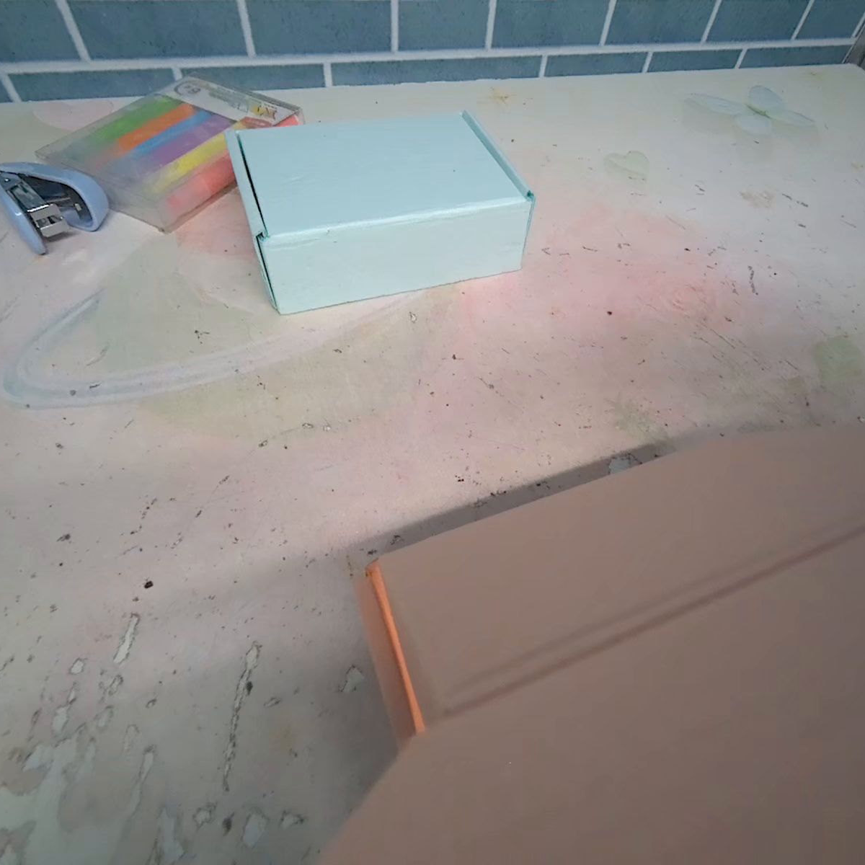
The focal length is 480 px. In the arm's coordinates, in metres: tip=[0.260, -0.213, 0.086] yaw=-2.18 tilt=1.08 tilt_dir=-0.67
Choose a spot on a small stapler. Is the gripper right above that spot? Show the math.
Small stapler: pixel (46, 196)
Spot straight below the gripper: (426, 788)
Error right in the image ≈ -0.225 m
Error up in the image ≈ 0.268 m
Image right, in the arm's axes = (cos(yaw), sin(yaw)) = (cos(-2.18), sin(-2.18)) = (-0.572, -0.820)
Image up, in the arm's axes = (-sin(yaw), cos(yaw)) = (0.820, -0.572)
Move = error right × image right + error up × image up = -0.225 × (-0.572, -0.820) + 0.268 × (0.820, -0.572) = (0.348, 0.031) m
Goal = tip + move = (0.260, -0.213) + (0.348, 0.031) = (0.608, -0.182) m
Distance to move = √(0.348² + 0.031²) = 0.349 m
Lined up (within 0.02 m)? 0.349 ≥ 0.02, so no
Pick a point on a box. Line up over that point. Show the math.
Box: pixel (383, 205)
Spot straight below the gripper: (426, 788)
Error right in the image ≈ -0.034 m
Error up in the image ≈ 0.245 m
Image right, in the arm's axes = (cos(yaw), sin(yaw)) = (cos(-2.18), sin(-2.18)) = (-0.572, -0.820)
Image up, in the arm's axes = (-sin(yaw), cos(yaw)) = (0.820, -0.572)
Move = error right × image right + error up × image up = -0.034 × (-0.572, -0.820) + 0.245 × (0.820, -0.572) = (0.220, -0.112) m
Goal = tip + move = (0.260, -0.213) + (0.220, -0.112) = (0.480, -0.325) m
Distance to move = √(0.220² + (-0.112)²) = 0.247 m
Already lined up (within 0.02 m)? 0.247 ≥ 0.02, so no
